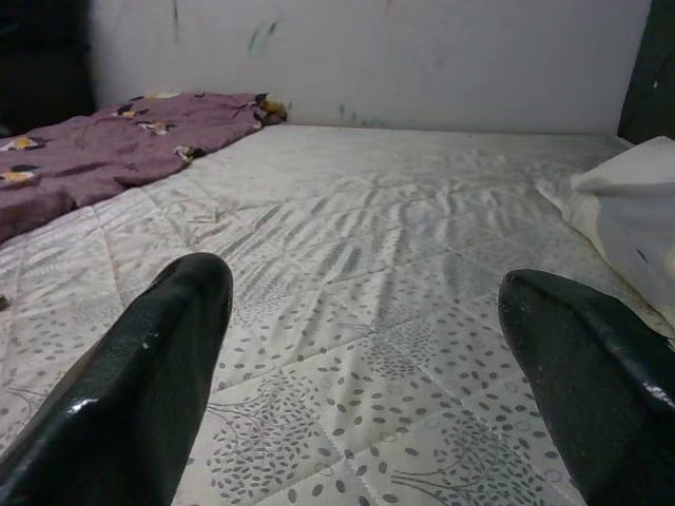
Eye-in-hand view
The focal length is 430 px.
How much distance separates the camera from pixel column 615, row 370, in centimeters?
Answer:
approximately 6.3 cm
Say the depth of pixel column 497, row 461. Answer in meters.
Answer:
approximately 0.278 m
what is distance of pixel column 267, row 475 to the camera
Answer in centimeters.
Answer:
approximately 26.7 cm
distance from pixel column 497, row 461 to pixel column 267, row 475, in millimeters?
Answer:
approximately 148 mm
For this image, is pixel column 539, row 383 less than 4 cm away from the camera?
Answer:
no
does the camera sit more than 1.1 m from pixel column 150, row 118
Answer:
yes
